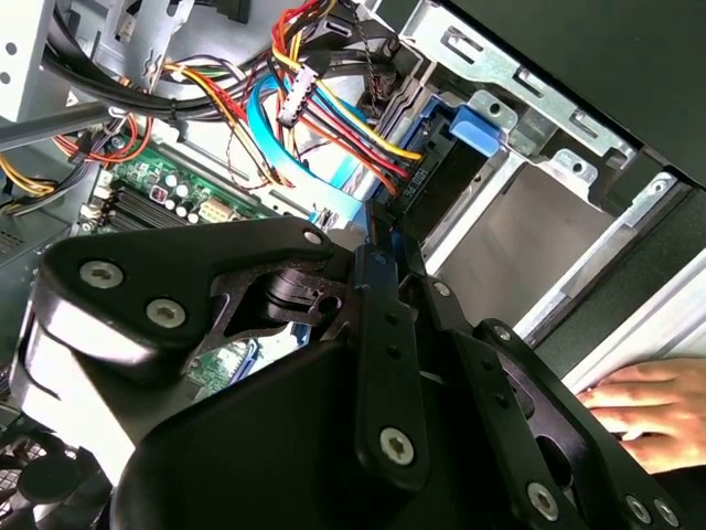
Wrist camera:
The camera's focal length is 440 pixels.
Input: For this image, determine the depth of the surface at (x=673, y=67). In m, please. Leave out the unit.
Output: 0.122
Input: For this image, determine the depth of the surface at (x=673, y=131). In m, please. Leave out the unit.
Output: 0.130
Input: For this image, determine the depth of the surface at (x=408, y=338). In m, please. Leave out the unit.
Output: 0.092
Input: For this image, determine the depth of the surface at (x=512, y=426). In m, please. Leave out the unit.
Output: 0.080
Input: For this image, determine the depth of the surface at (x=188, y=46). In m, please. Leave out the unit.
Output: 0.280
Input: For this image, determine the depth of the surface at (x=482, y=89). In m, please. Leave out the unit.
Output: 0.141
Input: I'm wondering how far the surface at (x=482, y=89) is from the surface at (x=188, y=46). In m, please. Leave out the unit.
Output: 0.220
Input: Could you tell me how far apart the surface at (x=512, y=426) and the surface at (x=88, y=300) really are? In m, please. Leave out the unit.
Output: 0.075
